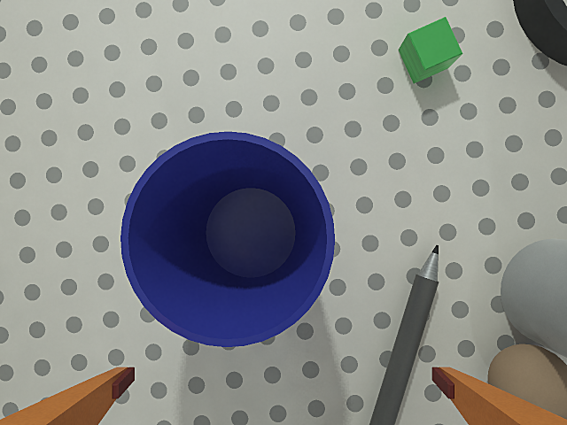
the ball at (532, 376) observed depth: 19.5 cm.
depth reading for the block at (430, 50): 21.4 cm.
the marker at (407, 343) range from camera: 22.0 cm.
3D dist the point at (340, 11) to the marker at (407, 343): 19.1 cm.
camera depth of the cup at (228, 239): 23.3 cm.
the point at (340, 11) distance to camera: 23.8 cm.
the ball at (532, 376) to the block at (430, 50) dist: 17.0 cm.
